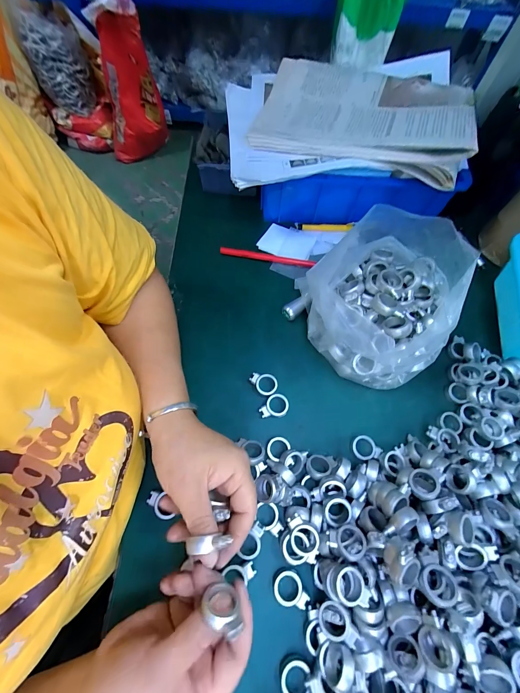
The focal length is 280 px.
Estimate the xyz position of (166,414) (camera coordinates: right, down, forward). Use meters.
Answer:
(-0.079, 0.057, 0.237)

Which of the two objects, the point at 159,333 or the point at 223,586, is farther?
the point at 159,333

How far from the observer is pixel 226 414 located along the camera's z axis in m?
0.333

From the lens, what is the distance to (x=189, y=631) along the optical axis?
18.4 centimetres

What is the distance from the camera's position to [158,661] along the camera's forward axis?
0.172 metres

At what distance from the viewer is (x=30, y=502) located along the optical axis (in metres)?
0.171

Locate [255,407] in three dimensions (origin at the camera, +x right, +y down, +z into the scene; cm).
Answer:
(-0.5, 7.2, 33.2)

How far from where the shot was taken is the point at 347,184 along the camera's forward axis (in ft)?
1.255

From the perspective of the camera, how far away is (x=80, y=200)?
0.192 m

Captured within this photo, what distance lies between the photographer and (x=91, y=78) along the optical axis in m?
1.830

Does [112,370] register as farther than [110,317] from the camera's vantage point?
No

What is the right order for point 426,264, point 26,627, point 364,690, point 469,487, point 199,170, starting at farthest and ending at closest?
point 199,170 → point 426,264 → point 469,487 → point 364,690 → point 26,627

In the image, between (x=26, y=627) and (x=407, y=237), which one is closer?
(x=26, y=627)

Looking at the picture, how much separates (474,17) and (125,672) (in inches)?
72.42

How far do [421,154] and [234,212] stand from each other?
0.280m

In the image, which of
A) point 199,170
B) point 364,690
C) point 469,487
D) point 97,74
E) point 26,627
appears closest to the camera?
point 26,627

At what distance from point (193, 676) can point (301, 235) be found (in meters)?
0.469

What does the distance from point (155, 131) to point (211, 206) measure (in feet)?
6.247

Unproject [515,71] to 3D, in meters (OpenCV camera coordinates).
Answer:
(0.313, -0.337, 0.344)

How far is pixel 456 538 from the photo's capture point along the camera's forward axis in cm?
24.0

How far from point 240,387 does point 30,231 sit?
243 millimetres

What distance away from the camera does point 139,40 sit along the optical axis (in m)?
1.550

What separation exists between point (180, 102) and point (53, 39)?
790 millimetres
